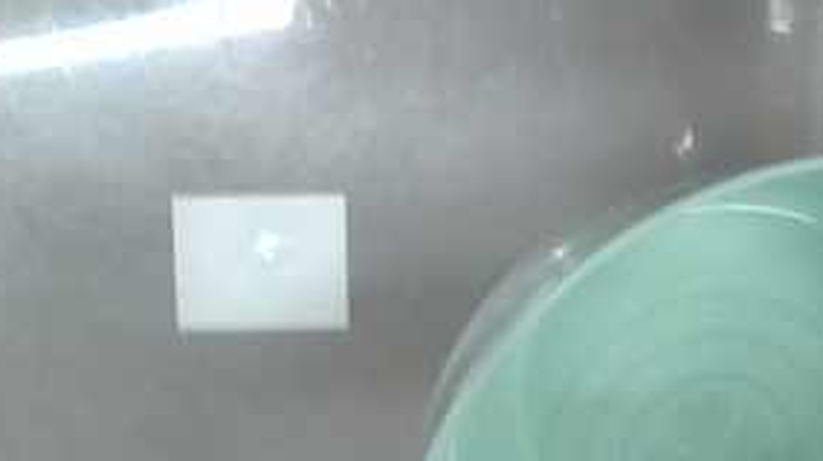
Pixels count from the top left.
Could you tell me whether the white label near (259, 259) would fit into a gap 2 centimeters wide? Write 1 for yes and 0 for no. 0
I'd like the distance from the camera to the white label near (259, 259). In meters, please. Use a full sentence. The distance between the lens and the white label near (259, 259) is 0.296 meters.
